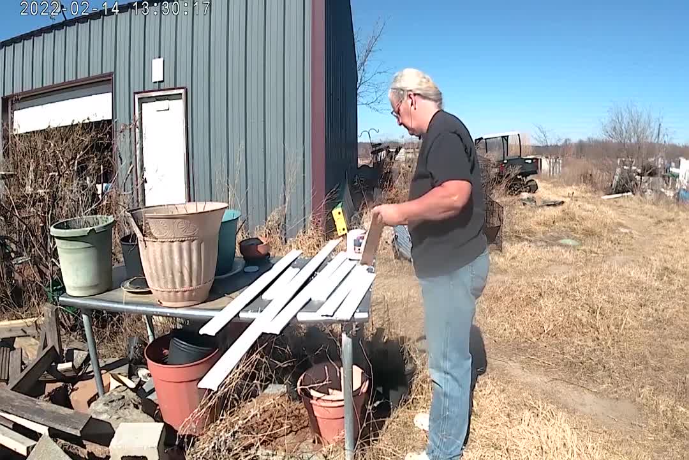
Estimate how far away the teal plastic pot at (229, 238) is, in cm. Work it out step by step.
Opposite edges: (231, 208), (223, 275)
Physical size ≈ 38.0 cm
Size in the image = √((231 - 223)² + (275 - 208)²) = 67 px
Focal length ≈ 490 px
Depth = focal length · physical size / size in the image = 490 · 38.0 / 67 = 277.9 cm
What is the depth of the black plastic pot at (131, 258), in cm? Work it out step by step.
Opposite edges: (127, 234), (135, 277)
Physical size ≈ 24.3 cm
Size in the image = √((135 - 127)² + (277 - 234)²) = 44 px
Depth = focal length · physical size / size in the image = 490 · 24.3 / 44 = 270.6 cm
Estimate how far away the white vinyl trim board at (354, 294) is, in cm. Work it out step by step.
Opposite edges: (371, 272), (340, 319)
Physical size ≈ 26.6 cm
Size in the image = √((371 - 340)² + (319 - 272)²) = 56 px
Depth = focal length · physical size / size in the image = 490 · 26.6 / 56 = 232.8 cm
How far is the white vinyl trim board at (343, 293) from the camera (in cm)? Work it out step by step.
Opposite edges: (363, 265), (322, 316)
Physical size ≈ 31.6 cm
Size in the image = √((363 - 322)² + (316 - 265)²) = 65 px
Depth = focal length · physical size / size in the image = 490 · 31.6 / 65 = 238.2 cm
